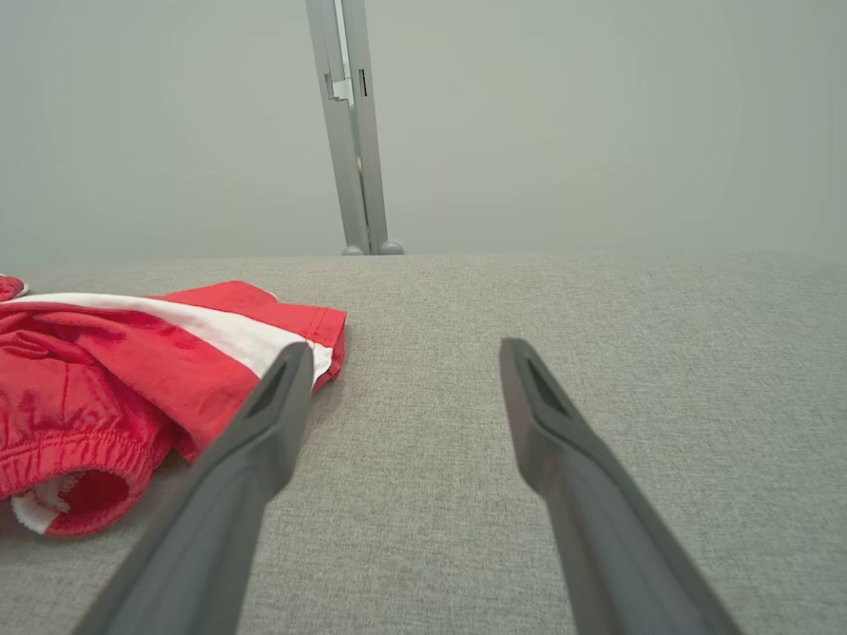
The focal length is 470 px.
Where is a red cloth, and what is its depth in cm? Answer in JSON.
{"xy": [35, 395], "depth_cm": 19.5}
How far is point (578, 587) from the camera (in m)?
0.07
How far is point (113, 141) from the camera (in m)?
0.76
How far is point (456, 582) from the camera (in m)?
0.18
